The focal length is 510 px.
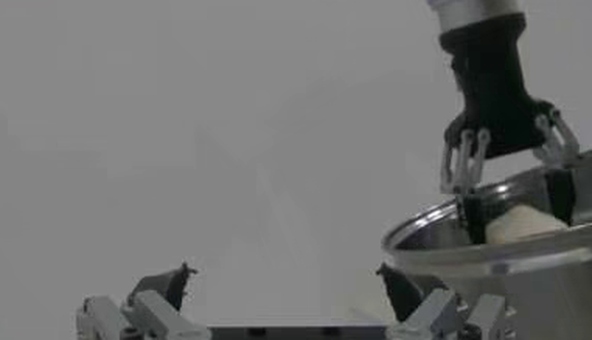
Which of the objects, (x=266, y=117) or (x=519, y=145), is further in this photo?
(x=266, y=117)

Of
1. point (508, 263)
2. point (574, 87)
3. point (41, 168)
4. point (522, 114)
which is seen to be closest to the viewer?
point (508, 263)

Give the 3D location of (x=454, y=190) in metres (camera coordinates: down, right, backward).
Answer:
(0.016, 0.125, -0.416)

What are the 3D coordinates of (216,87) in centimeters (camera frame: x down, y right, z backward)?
(-10.5, -10.2, -64.3)

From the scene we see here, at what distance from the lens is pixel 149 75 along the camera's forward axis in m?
0.622

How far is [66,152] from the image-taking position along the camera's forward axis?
1.958 feet

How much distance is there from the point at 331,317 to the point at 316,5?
409 millimetres

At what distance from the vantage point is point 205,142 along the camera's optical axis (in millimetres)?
637

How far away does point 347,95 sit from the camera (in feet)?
2.253

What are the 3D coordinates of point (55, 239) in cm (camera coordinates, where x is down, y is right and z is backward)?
(8.4, -28.9, -59.3)

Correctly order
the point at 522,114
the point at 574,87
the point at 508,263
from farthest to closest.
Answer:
the point at 574,87, the point at 522,114, the point at 508,263

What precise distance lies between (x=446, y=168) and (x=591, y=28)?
545 millimetres

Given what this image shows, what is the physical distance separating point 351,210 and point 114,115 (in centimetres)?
32.6

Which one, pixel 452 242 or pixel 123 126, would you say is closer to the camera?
pixel 452 242

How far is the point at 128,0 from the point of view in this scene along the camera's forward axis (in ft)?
2.028

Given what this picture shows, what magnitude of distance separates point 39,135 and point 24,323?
0.223m

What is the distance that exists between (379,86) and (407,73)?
0.045 m

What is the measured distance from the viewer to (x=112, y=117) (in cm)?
61.0

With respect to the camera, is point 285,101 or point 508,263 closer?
point 508,263

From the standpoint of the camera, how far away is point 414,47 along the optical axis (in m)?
0.715

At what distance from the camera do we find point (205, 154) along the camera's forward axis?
2.088 feet

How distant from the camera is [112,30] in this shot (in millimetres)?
612

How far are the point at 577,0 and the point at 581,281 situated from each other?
69.3 cm
